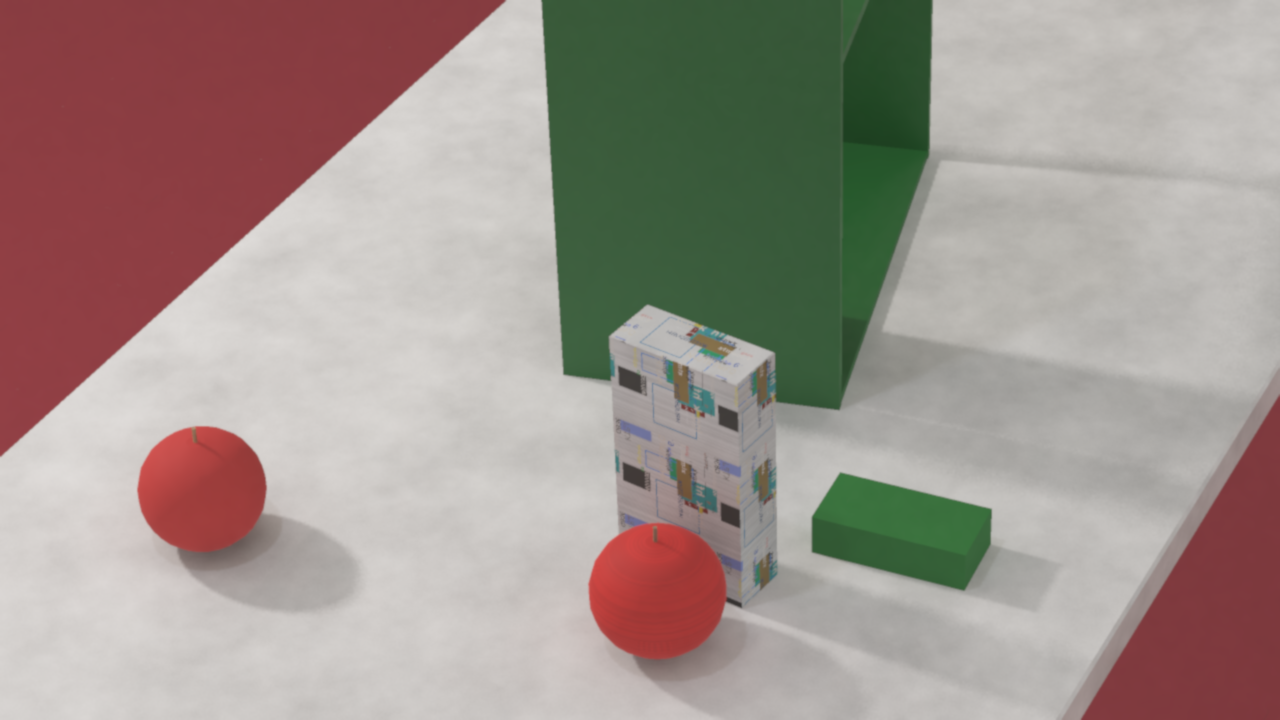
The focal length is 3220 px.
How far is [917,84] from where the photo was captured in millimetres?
2234

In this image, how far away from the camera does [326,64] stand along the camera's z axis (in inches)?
147.23

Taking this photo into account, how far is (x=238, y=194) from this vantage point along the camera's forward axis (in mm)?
3518

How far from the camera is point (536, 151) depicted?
90.28 inches

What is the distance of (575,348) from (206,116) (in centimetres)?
168.2

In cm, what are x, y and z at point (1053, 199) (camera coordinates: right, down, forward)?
(28.5, -11.1, 222.0)

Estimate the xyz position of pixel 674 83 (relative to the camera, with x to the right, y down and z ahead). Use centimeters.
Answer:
(2.1, -16.5, 192.1)

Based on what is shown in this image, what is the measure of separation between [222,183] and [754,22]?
1737 mm

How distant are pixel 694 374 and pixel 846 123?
51.4cm

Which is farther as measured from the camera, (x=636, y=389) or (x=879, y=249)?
(x=879, y=249)

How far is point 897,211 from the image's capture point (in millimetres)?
2203

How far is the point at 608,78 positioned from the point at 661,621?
34.3cm

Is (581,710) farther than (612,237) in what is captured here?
No

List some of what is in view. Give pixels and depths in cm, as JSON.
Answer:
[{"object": "box", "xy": [698, 440], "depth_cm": 182.4}]

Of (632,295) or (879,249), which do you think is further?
(879,249)

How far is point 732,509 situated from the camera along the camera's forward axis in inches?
72.32

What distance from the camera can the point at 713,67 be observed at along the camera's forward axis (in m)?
1.91

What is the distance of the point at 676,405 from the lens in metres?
1.82
